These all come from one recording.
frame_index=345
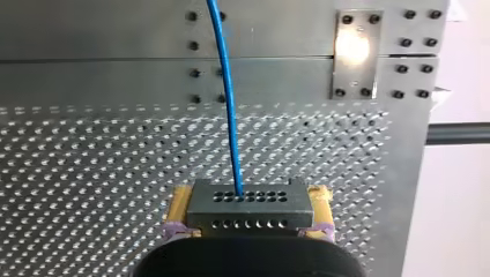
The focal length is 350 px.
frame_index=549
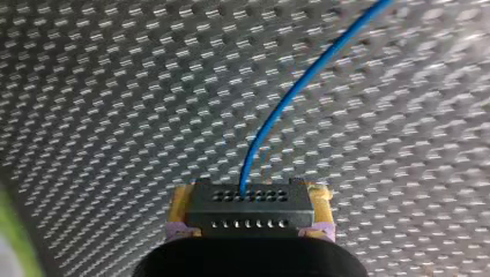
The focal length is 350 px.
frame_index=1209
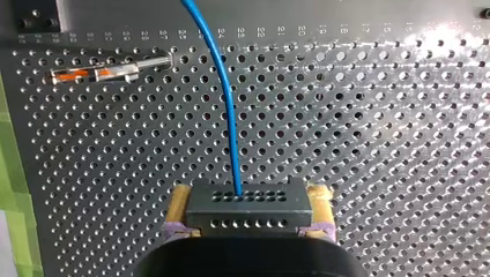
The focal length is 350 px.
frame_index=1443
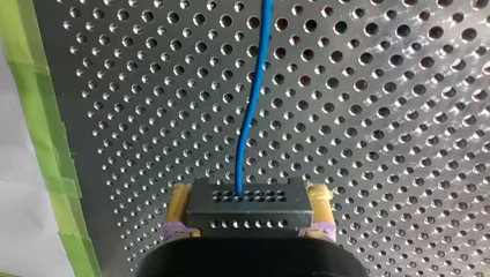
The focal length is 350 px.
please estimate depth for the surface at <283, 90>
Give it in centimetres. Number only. 27.0
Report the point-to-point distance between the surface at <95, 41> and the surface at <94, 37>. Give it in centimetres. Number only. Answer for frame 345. 0.4
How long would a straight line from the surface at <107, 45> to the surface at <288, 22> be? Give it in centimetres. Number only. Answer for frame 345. 20.4
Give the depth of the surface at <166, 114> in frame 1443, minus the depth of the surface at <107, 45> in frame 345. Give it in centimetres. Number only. -8.5
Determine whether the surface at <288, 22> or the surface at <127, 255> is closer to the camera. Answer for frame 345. surface at <288, 22>
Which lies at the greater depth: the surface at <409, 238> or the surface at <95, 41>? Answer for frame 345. surface at <409, 238>
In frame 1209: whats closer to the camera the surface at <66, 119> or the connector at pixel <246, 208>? connector at pixel <246, 208>
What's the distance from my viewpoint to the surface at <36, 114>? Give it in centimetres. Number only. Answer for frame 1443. 33.6
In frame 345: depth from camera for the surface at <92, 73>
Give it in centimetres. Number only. 39.8
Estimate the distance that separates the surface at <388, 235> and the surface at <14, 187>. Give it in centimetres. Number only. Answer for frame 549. 42.0
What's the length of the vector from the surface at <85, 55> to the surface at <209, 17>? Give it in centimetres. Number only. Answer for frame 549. 11.7
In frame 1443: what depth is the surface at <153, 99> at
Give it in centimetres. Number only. 29.9
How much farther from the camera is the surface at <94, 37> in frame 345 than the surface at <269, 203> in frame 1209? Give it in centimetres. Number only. 27.3
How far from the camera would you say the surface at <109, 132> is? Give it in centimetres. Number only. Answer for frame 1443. 32.8
